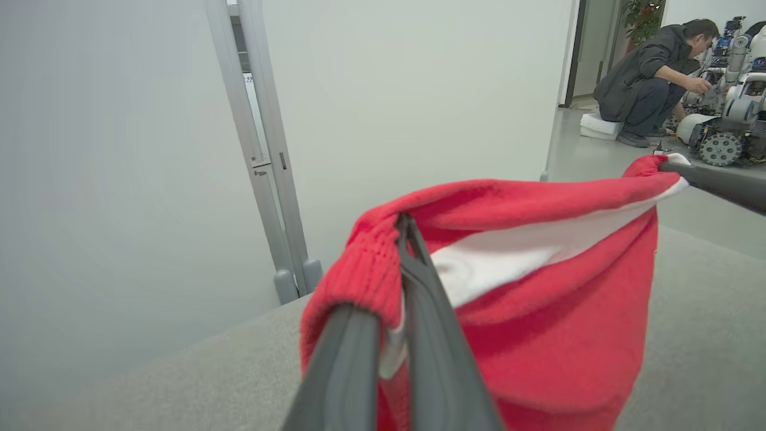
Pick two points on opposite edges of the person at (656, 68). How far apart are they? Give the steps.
Real span: about 53.1 cm
Endpoints: (638, 46), (680, 98)
Span in pixels = sqrt((680 - 638)^2 + (98 - 46)^2) = 67 px
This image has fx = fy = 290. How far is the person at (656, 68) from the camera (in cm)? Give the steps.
Depth = focal length * real span / span in pixels = 290 * 53.1 / 67 = 229.8 cm
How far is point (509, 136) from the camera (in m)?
0.95
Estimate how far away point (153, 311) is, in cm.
55.5
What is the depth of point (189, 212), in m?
0.53
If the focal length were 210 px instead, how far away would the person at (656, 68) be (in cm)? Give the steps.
Depth = focal length * real span / span in pixels = 210 * 53.1 / 67 = 166.4 cm
